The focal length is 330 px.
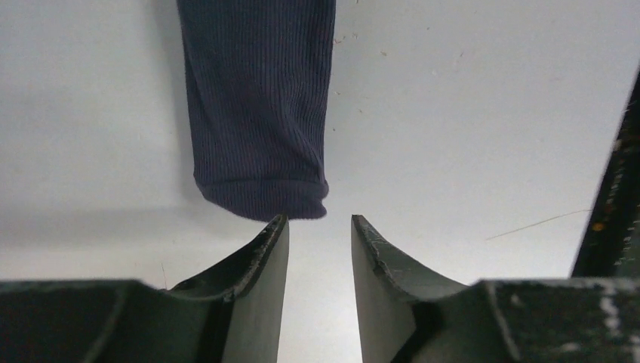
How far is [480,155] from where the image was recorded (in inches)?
8.46

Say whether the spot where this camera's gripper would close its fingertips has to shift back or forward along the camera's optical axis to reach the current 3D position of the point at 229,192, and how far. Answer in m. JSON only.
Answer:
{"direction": "forward", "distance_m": 0.048}

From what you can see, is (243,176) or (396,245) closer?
(243,176)

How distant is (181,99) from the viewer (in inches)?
7.70

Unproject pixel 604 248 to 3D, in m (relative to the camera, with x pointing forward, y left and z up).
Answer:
(0.247, -0.217, -0.051)

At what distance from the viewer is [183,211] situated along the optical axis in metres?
0.22

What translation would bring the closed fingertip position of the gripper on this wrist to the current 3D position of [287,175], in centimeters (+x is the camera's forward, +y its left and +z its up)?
(4.6, 1.9, 2.3)

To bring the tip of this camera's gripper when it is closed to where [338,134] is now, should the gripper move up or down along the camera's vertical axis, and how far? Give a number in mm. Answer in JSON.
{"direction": "up", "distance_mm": 49}

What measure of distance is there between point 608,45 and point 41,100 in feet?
1.12

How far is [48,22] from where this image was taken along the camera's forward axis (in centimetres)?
17.9

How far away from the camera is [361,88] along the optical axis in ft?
0.65

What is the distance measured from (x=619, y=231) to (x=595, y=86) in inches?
4.56

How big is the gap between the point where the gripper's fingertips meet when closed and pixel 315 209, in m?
0.05

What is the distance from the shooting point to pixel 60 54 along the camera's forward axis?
185 mm

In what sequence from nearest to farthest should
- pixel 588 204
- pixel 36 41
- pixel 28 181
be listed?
pixel 36 41
pixel 28 181
pixel 588 204

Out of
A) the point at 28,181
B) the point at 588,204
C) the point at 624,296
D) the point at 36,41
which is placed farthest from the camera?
the point at 588,204

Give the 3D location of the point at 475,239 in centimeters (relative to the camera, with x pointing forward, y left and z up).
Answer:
(23.7, -11.2, -4.2)

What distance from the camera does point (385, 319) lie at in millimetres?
68

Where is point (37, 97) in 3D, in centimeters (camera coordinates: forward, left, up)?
(19.2, 17.1, 5.0)

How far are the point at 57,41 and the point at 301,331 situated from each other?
25.3 cm

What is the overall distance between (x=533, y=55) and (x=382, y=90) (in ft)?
0.31

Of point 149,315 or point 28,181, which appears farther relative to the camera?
point 28,181

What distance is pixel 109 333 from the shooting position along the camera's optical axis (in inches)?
1.23

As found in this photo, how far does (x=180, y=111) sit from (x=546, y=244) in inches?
10.77

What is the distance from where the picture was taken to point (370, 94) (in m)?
0.20

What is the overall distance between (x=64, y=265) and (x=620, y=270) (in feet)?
1.37
